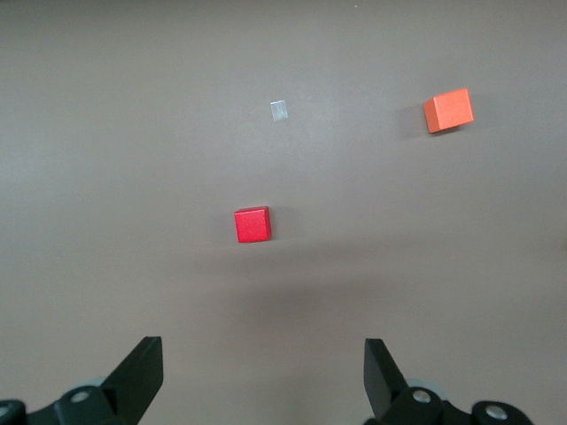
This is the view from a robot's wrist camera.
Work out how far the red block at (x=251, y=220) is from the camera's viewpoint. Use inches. around 21.0 inches
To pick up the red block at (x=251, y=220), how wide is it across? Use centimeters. around 5.2 centimeters
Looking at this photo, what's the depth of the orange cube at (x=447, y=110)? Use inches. around 19.7 inches
